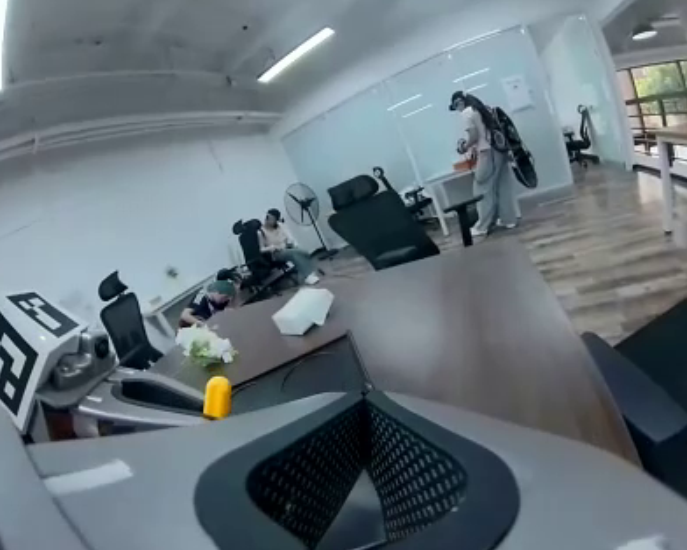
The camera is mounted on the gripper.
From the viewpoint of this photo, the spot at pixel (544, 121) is 2.63 meters away.
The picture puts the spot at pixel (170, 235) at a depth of 3.13 meters.
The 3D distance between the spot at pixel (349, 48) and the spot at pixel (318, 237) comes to 3.20 meters.
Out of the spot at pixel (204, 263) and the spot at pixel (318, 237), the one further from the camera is the spot at pixel (318, 237).
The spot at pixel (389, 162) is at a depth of 3.77 meters.
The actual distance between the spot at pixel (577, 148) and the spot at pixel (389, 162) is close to 3.16 meters.
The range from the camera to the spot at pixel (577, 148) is 3.07 meters.
